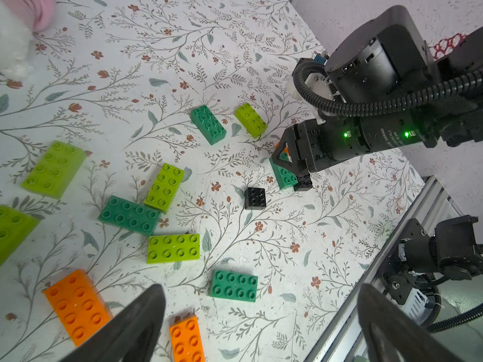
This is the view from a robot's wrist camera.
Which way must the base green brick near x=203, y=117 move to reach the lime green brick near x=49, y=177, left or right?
left
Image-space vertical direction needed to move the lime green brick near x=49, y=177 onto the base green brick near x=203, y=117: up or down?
up
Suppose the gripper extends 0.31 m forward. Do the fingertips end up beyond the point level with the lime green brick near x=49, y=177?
yes
